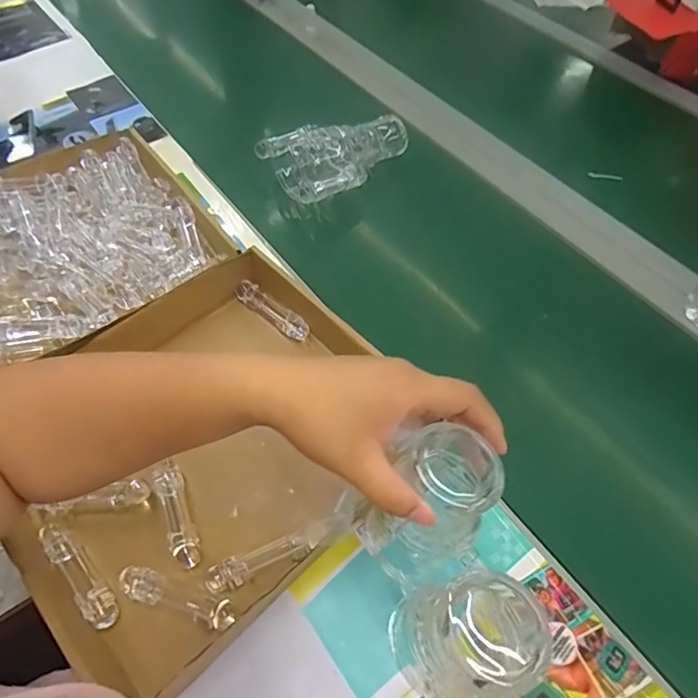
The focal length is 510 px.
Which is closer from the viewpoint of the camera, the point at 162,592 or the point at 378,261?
the point at 162,592

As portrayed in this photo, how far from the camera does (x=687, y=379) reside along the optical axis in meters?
0.580

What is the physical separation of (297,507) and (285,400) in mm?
166

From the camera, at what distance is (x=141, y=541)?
42.0cm

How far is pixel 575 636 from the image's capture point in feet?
1.269

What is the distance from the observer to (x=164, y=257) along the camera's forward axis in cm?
54.3

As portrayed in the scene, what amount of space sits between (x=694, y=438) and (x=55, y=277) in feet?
2.379

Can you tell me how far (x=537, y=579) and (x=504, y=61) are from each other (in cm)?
114.8

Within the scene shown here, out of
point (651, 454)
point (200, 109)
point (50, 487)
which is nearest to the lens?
point (50, 487)

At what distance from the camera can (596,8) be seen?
100.0 centimetres

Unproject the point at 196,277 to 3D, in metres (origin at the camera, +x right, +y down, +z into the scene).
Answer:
(-0.153, -0.071, 0.510)

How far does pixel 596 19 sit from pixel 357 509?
108.4cm

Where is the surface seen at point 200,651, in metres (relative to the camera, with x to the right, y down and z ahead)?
(-0.109, 0.224, 0.376)

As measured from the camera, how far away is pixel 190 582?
400 millimetres

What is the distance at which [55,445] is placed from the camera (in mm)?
300

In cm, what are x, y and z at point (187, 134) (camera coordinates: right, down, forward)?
(-51.0, -67.6, 160.5)

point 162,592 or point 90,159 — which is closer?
point 162,592

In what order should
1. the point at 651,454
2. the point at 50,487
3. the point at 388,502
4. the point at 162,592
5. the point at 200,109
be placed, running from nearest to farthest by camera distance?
the point at 388,502 < the point at 50,487 < the point at 162,592 < the point at 651,454 < the point at 200,109

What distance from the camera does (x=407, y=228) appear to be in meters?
0.762

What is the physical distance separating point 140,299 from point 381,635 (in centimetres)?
37.9

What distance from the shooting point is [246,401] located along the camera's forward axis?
28.2cm

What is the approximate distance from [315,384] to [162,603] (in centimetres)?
24.2

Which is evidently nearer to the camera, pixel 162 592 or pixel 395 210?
pixel 162 592
